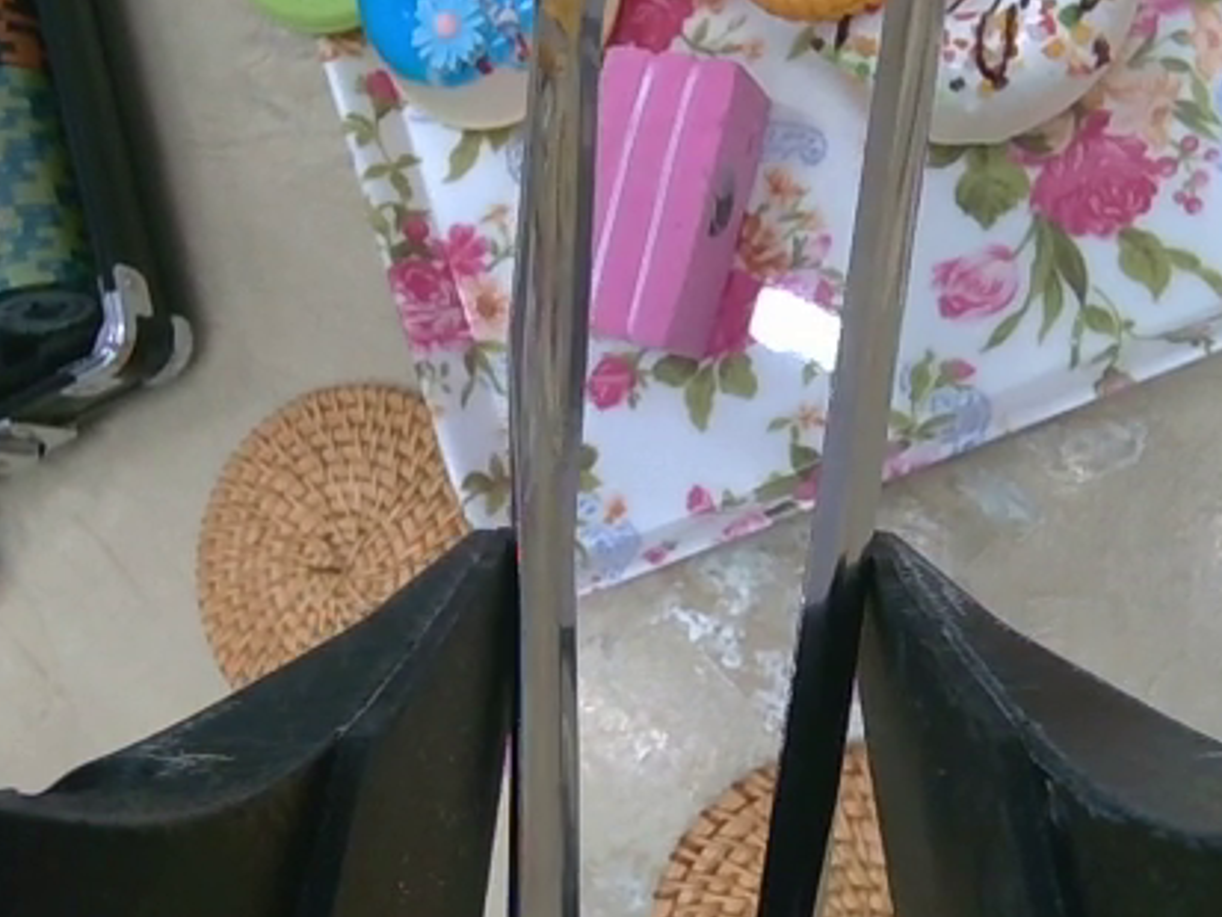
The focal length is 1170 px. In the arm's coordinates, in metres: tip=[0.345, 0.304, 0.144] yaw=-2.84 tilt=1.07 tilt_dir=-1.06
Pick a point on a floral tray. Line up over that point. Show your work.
Floral tray: at (1202, 205)
Where the gripper would land: (885, 574)
Error right in the image ~ 0.071 m
Error up in the image ~ 0.076 m
Image right, in the arm's axes = (cos(yaw), sin(yaw)) = (cos(-2.84), sin(-2.84)) = (-0.955, -0.297)
Image up, in the arm's axes = (-sin(yaw), cos(yaw)) = (0.297, -0.955)
Move = error right * image right + error up * image up = 0.071 * (-0.955, -0.297) + 0.076 * (0.297, -0.955) = (-0.045, -0.094) m
Target = tip + move = (0.345, 0.304) + (-0.045, -0.094) = (0.300, 0.210) m
Length of the move = sqrt((-0.045)**2 + (-0.094)**2) = 0.104 m
Lined up to begin with (within 0.02 m)? 0.104 >= 0.02, so no
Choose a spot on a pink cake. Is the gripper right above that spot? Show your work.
Pink cake: at (684, 119)
Where the gripper would land: (885, 574)
Error right in the image ~ -0.034 m
Error up in the image ~ 0.099 m
Image right, in the arm's axes = (cos(yaw), sin(yaw)) = (cos(-2.84), sin(-2.84)) = (-0.955, -0.297)
Image up, in the arm's axes = (-sin(yaw), cos(yaw)) = (0.297, -0.955)
Move = error right * image right + error up * image up = -0.034 * (-0.955, -0.297) + 0.099 * (0.297, -0.955) = (0.062, -0.084) m
Target = tip + move = (0.345, 0.304) + (0.062, -0.084) = (0.407, 0.220) m
Length of the move = sqrt(0.062**2 + (-0.084)**2) = 0.104 m
Lined up (within 0.02 m)? 0.104 >= 0.02, so no
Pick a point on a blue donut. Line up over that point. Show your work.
Blue donut: at (433, 31)
Where the gripper would land: (885, 574)
Error right in the image ~ -0.093 m
Error up in the image ~ 0.124 m
Image right, in the arm's axes = (cos(yaw), sin(yaw)) = (cos(-2.84), sin(-2.84)) = (-0.955, -0.297)
Image up, in the arm's axes = (-sin(yaw), cos(yaw)) = (0.297, -0.955)
Move = error right * image right + error up * image up = -0.093 * (-0.955, -0.297) + 0.124 * (0.297, -0.955) = (0.126, -0.091) m
Target = tip + move = (0.345, 0.304) + (0.126, -0.091) = (0.471, 0.213) m
Length of the move = sqrt(0.126**2 + (-0.091)**2) = 0.155 m
Lined up to begin with (within 0.02 m)? 0.155 >= 0.02, so no
